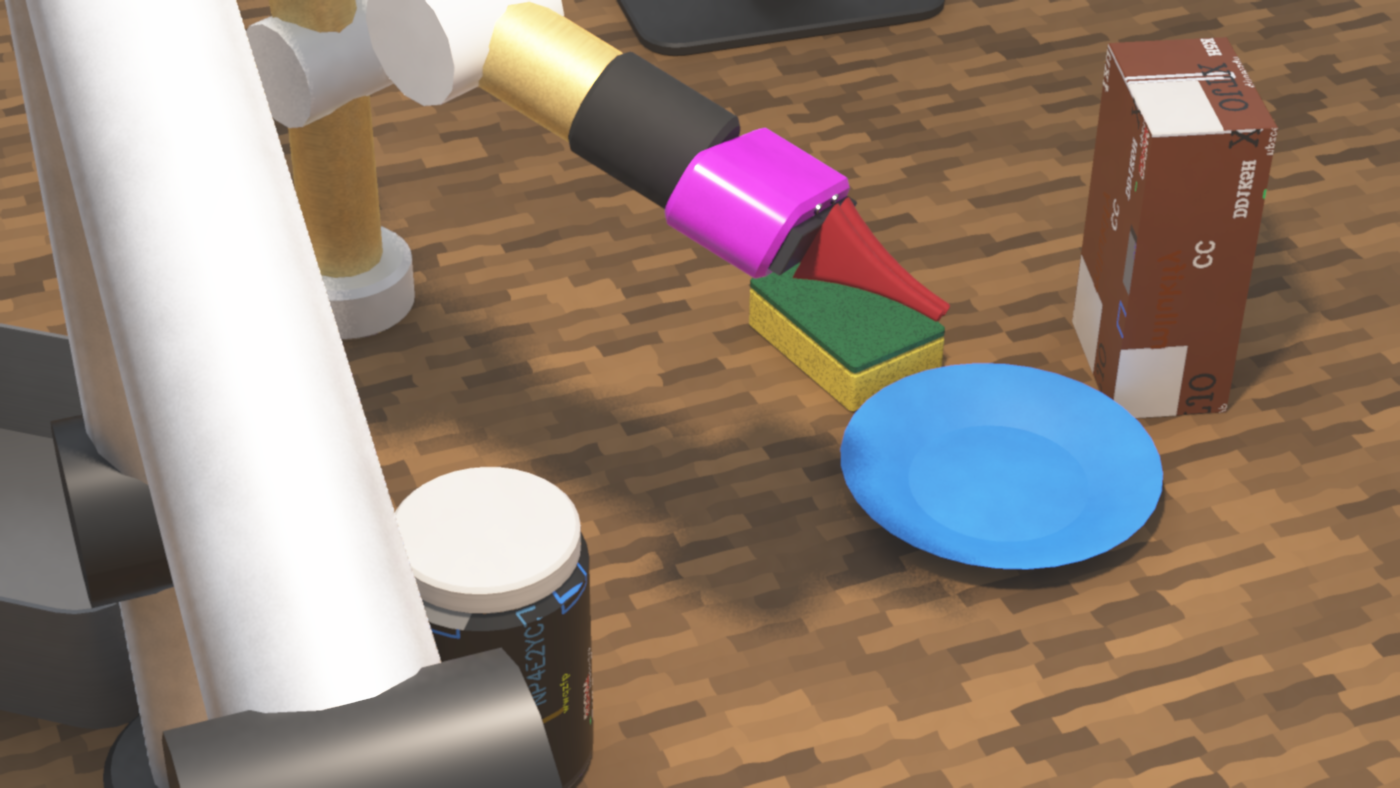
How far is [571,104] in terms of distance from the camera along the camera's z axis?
3.471 feet

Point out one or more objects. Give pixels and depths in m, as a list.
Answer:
- sponge (844, 334): 1.350 m
- plate (1001, 466): 1.308 m

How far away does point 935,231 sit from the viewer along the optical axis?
148.9cm

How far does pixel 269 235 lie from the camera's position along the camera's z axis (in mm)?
655

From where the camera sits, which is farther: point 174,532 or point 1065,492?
point 1065,492

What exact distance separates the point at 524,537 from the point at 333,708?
0.48 m

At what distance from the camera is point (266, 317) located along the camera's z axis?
0.64 m

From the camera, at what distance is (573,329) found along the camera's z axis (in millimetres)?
1407

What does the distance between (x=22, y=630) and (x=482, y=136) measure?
54.9 cm

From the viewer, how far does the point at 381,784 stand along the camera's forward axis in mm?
559

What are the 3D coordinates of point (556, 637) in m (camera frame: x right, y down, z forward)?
(-0.062, 0.105, 1.058)

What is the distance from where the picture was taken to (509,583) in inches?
40.62

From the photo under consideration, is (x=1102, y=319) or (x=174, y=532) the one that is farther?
(x=1102, y=319)

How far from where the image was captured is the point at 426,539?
105.3 centimetres

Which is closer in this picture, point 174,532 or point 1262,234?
point 174,532

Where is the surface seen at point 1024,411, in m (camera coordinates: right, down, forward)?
(0.177, 0.010, 1.338)

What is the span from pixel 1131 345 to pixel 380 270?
1.385ft

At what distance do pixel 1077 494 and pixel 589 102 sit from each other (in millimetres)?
386
